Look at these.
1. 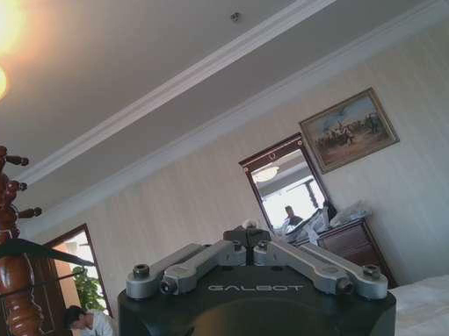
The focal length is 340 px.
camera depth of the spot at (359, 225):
10 ft
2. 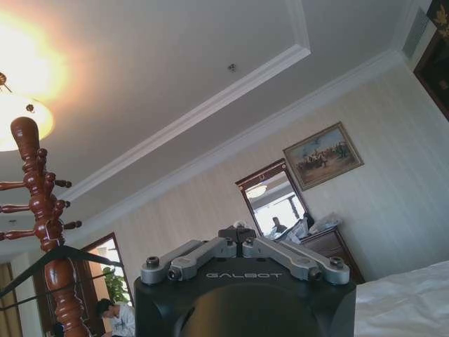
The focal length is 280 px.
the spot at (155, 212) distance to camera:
15 ft
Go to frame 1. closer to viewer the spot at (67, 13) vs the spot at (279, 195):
the spot at (67, 13)
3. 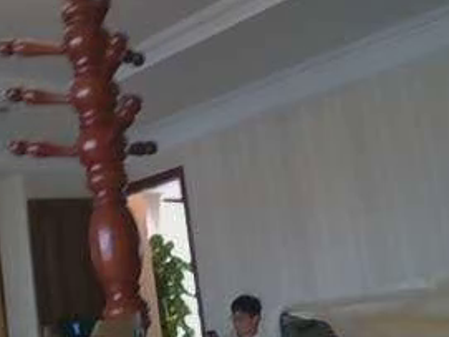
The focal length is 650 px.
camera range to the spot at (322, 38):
13 ft
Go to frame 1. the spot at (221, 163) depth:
13 ft
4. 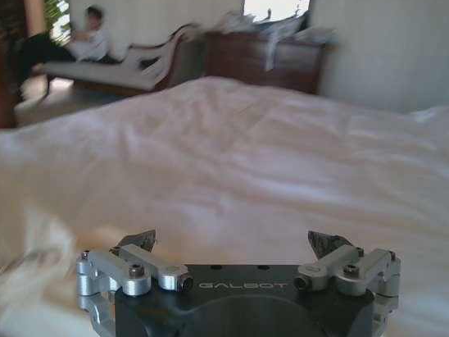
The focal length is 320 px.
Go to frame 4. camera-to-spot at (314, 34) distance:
9 ft
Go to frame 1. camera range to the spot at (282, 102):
12 ft
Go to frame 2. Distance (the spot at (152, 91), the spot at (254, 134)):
6 ft
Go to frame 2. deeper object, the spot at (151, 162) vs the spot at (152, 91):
the spot at (151, 162)
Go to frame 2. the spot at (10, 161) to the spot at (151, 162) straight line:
5 ft
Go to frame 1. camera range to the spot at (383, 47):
11 ft
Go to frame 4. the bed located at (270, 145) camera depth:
3 ft
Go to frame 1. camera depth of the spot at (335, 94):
12 ft
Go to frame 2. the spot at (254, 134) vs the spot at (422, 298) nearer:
the spot at (422, 298)
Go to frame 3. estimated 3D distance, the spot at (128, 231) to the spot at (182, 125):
14 ft
